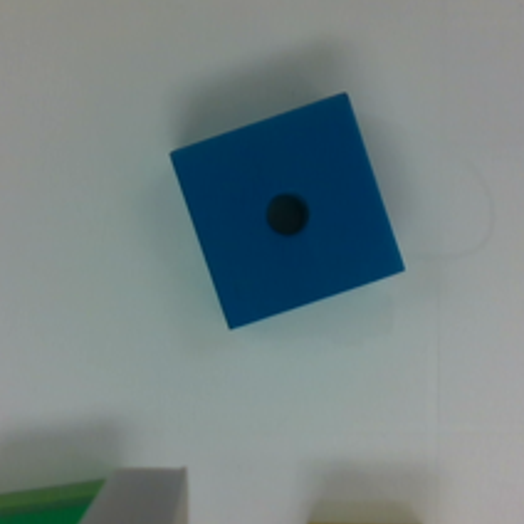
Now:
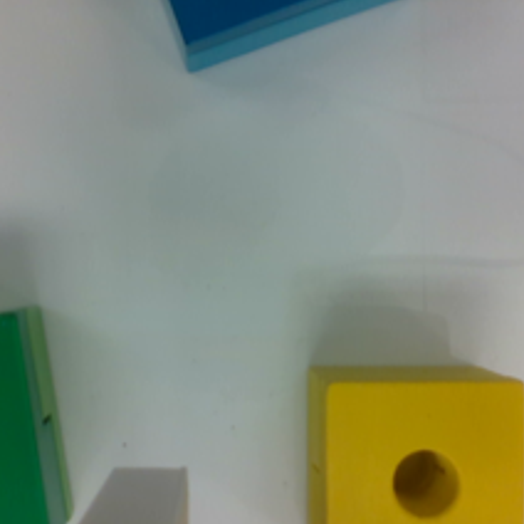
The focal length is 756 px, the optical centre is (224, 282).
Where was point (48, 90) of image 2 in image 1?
[134, 332]
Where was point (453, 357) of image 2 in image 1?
[407, 520]
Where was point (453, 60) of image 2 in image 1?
[411, 317]
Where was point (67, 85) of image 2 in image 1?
[148, 328]
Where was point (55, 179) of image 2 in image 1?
[137, 391]
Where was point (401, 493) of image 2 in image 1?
out of view
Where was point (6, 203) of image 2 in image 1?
[104, 407]
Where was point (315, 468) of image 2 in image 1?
out of view
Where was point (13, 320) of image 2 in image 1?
hidden
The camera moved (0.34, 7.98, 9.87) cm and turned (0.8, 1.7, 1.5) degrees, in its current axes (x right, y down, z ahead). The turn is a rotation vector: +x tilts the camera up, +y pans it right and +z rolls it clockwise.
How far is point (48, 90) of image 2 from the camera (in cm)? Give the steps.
Same point in image 1: (134, 332)
Lens distortion: small
With the camera's turn undone = (134, 332) rotated by (-0.8, -1.7, -1.5) degrees = (113, 345)
Shift in y = 345 - 90 = 255 px
Pixels from centre = 345 - 282 = 63 px
Depth = (focal length * move down - pixels from centre * move ahead) / shift = (756 * 7.98 - 63 * 9.87) / 255 = (6032.88 - 621.81) / 255 = 5411.07 / 255 = 21.2 cm
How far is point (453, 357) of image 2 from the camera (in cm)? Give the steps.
Same point in image 1: (407, 520)
Lens distortion: small
With the camera's turn undone = (407, 520) rotated by (-0.8, -1.7, -1.5) degrees = (390, 525)
Shift in y = 525 - 357 = 168 px
Pixels from centre = 525 - 282 = 243 px
Depth = (focal length * move down - pixels from centre * move ahead) / shift = (756 * 7.98 - 243 * 9.87) / 168 = (6032.88 - 2398.41) / 168 = 3634.47 / 168 = 21.6 cm
